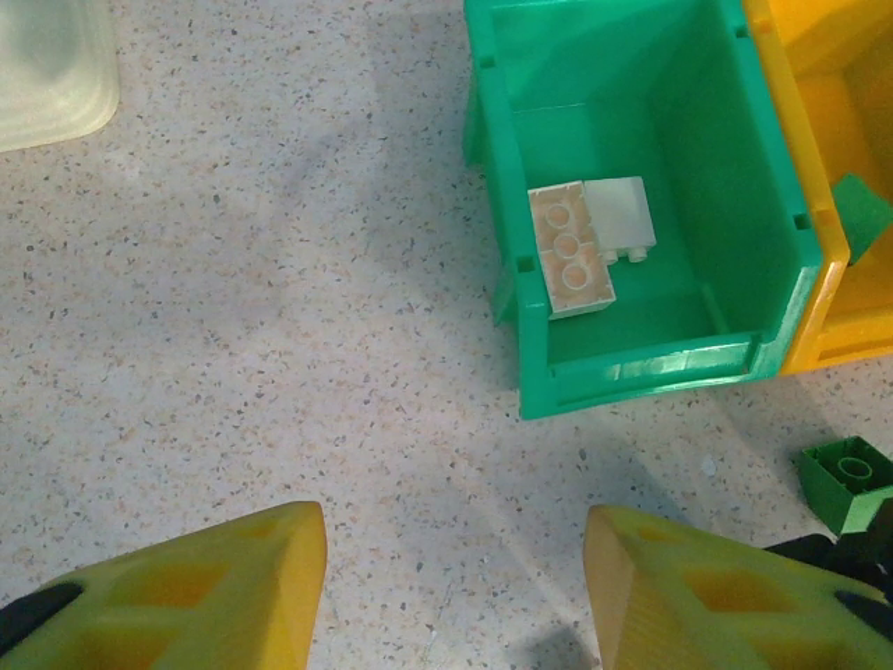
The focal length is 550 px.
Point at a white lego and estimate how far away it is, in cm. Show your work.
Position in the image: (616, 201)
Opposite edges: (611, 178), (629, 260)
Size in pixels = √((629 - 611)² + (260 - 178)²) = 84 px
Real size ≈ 4.3 cm
Distance = focal length × real size / size in pixels = 550 × 4.3 / 84 = 28.2 cm
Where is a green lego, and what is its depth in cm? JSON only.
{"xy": [844, 475], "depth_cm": 24.8}
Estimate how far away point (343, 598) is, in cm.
25.0
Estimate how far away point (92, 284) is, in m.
0.278
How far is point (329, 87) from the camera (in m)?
0.307
